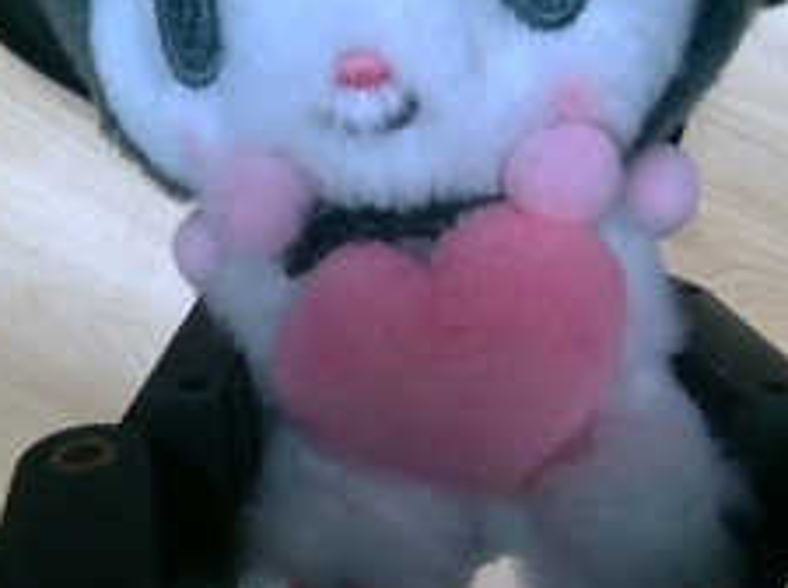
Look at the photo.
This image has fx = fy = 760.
(1) Answer down or up: on screen, which way is the pink heart from the small plush toy?
Solution: down
(2) Is a gripper opening of 50 millimeters wide enough to fit around the pink heart?
Solution: yes
